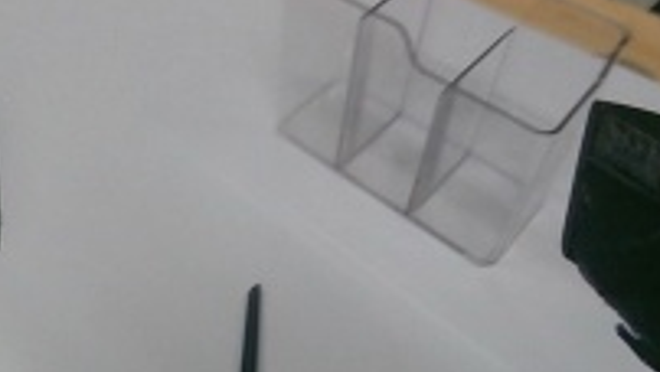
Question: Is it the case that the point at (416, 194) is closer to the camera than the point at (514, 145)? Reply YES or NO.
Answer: NO.

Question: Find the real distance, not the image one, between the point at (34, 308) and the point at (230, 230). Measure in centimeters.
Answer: Around 9.3cm.

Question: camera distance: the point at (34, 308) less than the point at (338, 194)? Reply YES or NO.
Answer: YES.

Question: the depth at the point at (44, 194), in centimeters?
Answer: Around 33.1cm.

